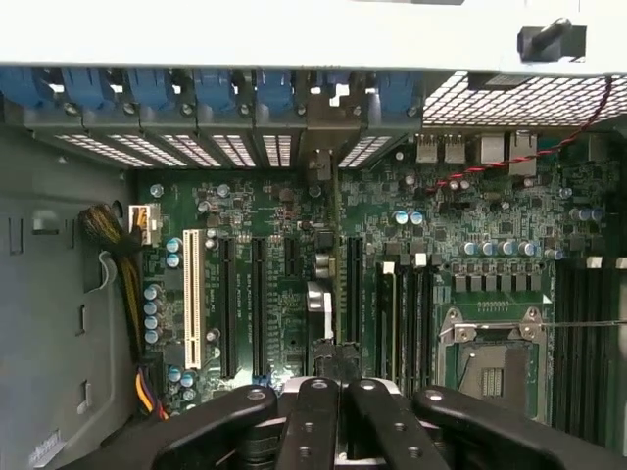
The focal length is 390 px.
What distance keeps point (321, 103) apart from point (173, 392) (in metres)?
0.200

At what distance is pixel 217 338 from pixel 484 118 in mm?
204

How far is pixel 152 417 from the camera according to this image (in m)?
0.197

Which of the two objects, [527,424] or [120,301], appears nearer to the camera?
[527,424]

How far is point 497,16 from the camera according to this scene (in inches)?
4.00

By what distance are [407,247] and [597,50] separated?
0.161 metres

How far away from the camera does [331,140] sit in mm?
160

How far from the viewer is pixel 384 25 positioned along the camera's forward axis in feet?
0.326

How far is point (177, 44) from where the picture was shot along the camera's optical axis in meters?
0.096

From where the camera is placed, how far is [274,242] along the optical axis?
249 mm

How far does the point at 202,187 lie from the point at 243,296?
0.074 metres

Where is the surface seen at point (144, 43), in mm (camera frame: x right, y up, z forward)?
(-42, 49, 96)

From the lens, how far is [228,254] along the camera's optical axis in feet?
0.799

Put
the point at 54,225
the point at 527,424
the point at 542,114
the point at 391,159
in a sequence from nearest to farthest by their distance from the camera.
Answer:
1. the point at 527,424
2. the point at 54,225
3. the point at 542,114
4. the point at 391,159

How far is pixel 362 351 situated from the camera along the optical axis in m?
0.253

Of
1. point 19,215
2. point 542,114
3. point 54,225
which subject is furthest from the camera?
point 542,114

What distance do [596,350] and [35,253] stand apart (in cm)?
33.4

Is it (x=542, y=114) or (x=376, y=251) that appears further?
(x=376, y=251)

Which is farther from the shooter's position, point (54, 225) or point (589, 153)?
point (589, 153)

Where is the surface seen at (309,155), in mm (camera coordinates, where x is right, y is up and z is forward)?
(-2, 42, 192)

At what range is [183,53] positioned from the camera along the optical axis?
96 millimetres

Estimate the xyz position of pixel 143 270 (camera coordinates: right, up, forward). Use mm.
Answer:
(-107, -20, 244)

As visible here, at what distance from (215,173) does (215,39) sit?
154 mm
